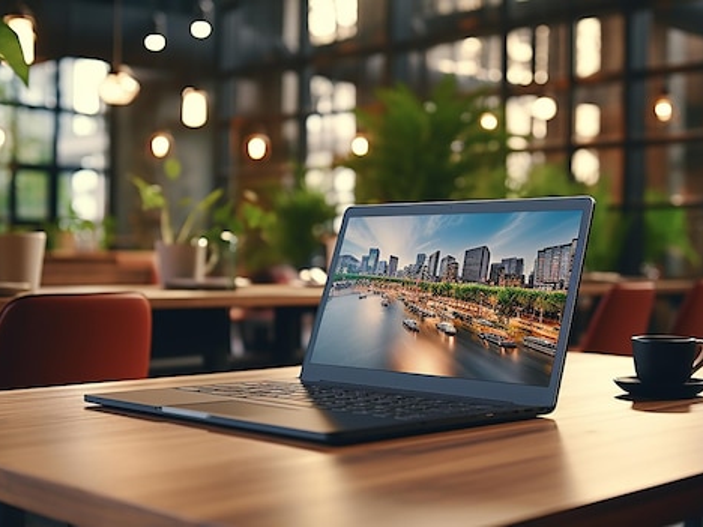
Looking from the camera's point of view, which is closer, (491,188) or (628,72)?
(491,188)

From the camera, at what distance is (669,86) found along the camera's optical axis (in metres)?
9.20

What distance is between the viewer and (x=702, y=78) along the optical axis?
8.96 meters

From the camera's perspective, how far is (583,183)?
9.36 metres

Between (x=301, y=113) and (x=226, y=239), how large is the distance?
8.74 m

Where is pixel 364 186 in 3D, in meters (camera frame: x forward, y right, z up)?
(5.86, 0.07, 0.40)

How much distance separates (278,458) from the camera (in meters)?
0.90

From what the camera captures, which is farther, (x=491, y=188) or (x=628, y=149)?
(x=628, y=149)

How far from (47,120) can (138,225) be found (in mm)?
1660

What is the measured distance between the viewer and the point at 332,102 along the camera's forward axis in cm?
1204

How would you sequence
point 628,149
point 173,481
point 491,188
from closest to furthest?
point 173,481 < point 491,188 < point 628,149

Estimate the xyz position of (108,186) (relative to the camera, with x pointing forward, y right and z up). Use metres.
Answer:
(13.82, -3.00, 0.95)

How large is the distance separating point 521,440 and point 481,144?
5.27 meters

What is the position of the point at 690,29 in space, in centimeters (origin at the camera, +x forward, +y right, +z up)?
(916, 278, 193)

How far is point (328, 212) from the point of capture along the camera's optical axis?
426 inches

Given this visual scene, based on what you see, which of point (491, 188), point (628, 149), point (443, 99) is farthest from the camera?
point (628, 149)

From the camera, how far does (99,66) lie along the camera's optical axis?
1361 centimetres

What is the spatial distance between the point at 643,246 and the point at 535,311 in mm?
8298

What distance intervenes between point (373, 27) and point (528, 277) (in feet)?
35.4

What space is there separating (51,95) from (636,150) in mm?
7335

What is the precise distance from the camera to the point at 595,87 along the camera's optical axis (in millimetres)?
9614

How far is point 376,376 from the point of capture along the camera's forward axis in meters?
1.34

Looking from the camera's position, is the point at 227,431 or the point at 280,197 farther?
the point at 280,197
